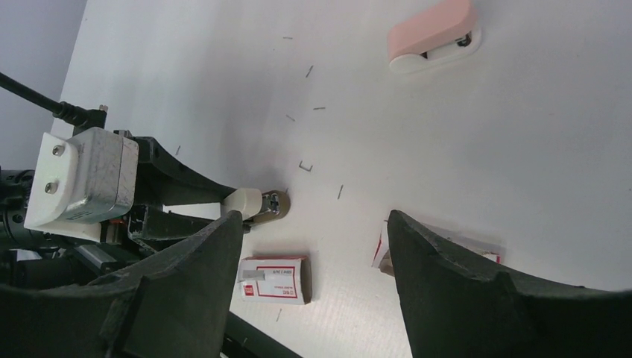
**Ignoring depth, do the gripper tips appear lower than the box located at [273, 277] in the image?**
No

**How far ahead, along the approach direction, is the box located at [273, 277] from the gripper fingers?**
2.6 cm

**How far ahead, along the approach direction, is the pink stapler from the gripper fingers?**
12.9 cm

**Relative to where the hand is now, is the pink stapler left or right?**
Right

